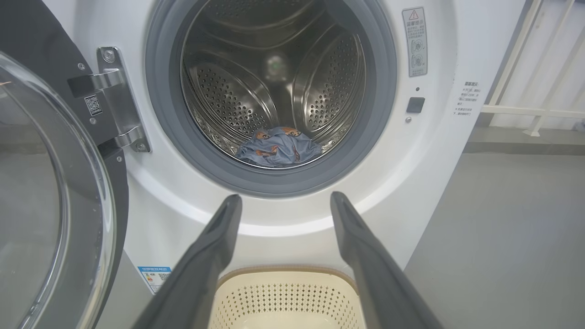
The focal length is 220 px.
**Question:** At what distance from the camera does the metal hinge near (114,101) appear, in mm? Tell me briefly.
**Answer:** It's 277 mm away.

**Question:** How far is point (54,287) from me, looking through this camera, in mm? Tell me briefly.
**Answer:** Around 197 mm.

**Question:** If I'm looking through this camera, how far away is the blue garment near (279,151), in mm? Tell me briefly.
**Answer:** 492 mm.

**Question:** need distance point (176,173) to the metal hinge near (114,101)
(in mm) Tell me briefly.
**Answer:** 133 mm or so.

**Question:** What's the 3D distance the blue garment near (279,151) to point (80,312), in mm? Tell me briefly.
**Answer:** About 378 mm.

